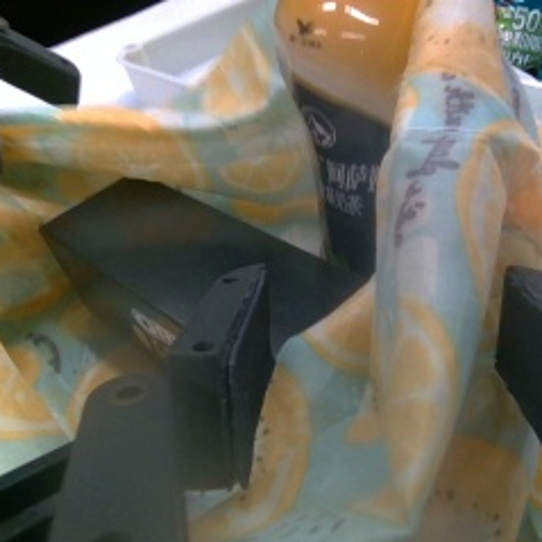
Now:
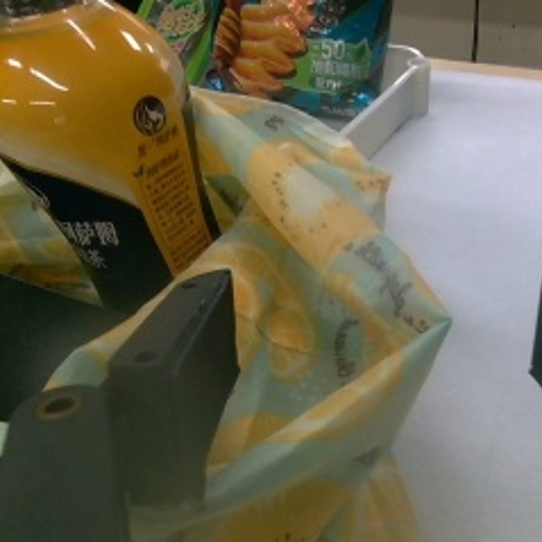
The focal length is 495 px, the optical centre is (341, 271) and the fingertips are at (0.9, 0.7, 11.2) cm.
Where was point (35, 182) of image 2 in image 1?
[331, 117]
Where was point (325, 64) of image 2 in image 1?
[514, 36]
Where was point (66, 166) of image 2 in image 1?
[376, 103]
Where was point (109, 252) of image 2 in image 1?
[369, 200]
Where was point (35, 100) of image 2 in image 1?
[347, 32]
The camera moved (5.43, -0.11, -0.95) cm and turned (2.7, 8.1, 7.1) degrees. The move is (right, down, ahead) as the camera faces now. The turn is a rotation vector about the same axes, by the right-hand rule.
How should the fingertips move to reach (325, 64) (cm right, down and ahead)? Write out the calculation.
Match in image 1: (514, 36)
Lens distortion: small
Corrected for the turn = (514, 36) rotated by (-2.7, -8.1, -7.1) degrees = (409, 57)
Disparity in x = 409 - 325 = 84 px
Pixels from centre = 409 - 341 = 68 px
Depth = (focal length · move right - pixels from centre · move ahead) / disparity = (495 · 5.43 - 68 · (-0.95)) / 84 = (2687.85 - (-64.6)) / 84 = 2752.45 / 84 = 32.8 cm
Right of the camera = (x - centre x) · depth / focal length = (325 - 341) · 32.8 / 495 = -1.1 cm
Down from the camera = (y - centre y) · depth / focal length = (64 - 271) · 32.8 / 495 = -13.7 cm
Offset = (right, down, depth) - fingertips = (-1.1, -13.7, 32.8) - (0.9, 0.7, 11.2) = (-2.0, -14.4, 21.6) cm
Between the fingers? no
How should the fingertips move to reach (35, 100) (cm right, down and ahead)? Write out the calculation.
Match in image 1: (347, 32)
Lens distortion: small
Corrected for the turn = (347, 32) rotated by (-2.7, -8.1, -7.1) degrees = (249, 63)
Disparity in x = 249 - 35 = 214 px
Pixels from centre = 249 - 341 = -92 px
Depth = (focal length · move right - pixels from centre · move ahead) / disparity = (495 · 5.43 - (-92) · (-0.95)) / 214 = (2687.85 - 87.4) / 214 = 2600.45 / 214 = 12.2 cm
Right of the camera = (x - centre x) · depth / focal length = (35 - 341) · 12.2 / 495 = -7.5 cm
Down from the camera = (y - centre y) · depth / focal length = (100 - 271) · 12.2 / 495 = -4.2 cm
Offset = (right, down, depth) - fingertips = (-7.5, -4.2, 12.2) - (0.9, 0.7, 11.2) = (-8.4, -4.9, 1.0) cm
Between the fingers? no
